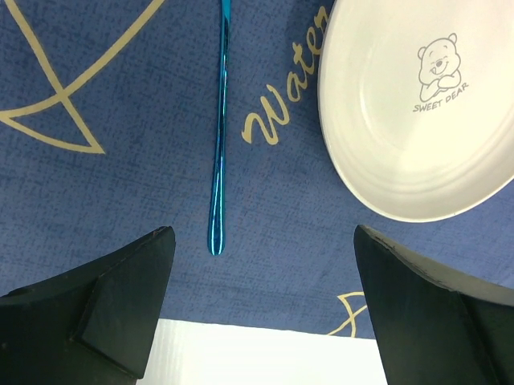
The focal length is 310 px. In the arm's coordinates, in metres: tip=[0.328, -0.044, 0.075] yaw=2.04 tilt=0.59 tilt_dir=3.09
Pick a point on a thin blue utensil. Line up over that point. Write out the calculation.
Thin blue utensil: at (217, 216)
Going straight down, the gripper lands at: (236, 193)
Gap right in the image ≈ -0.013 m
Gap up in the image ≈ -0.015 m
Image right, in the arm's axes = (cos(yaw), sin(yaw)) = (cos(2.04), sin(2.04)) = (-0.452, 0.892)
Image up, in the arm's axes = (-sin(yaw), cos(yaw)) = (-0.892, -0.452)
Move = gap right × image right + gap up × image up = -0.013 × (-0.452, 0.892) + (-0.015) × (-0.892, -0.452) = (0.019, -0.005) m
Goal = tip + move = (0.328, -0.044) + (0.019, -0.005) = (0.347, -0.049) m
Distance to move = √(0.019² + (-0.005)²) = 0.01965 m
Already lined up (within 0.02 m)? 0.01965 < 0.02, so yes
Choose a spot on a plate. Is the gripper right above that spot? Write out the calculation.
Plate: at (416, 82)
Going straight down, the gripper lands at: (236, 193)
Gap right in the image ≈ 0.120 m
Gap up in the image ≈ 0.066 m
Image right, in the arm's axes = (cos(yaw), sin(yaw)) = (cos(2.04), sin(2.04)) = (-0.452, 0.892)
Image up, in the arm's axes = (-sin(yaw), cos(yaw)) = (-0.892, -0.452)
Move = gap right × image right + gap up × image up = 0.120 × (-0.452, 0.892) + 0.066 × (-0.892, -0.452) = (-0.113, 0.077) m
Goal = tip + move = (0.328, -0.044) + (-0.113, 0.077) = (0.215, 0.033) m
Distance to move = √((-0.113)² + 0.077²) = 0.137 m
Lined up (within 0.02 m)? 0.137 ≥ 0.02, so no
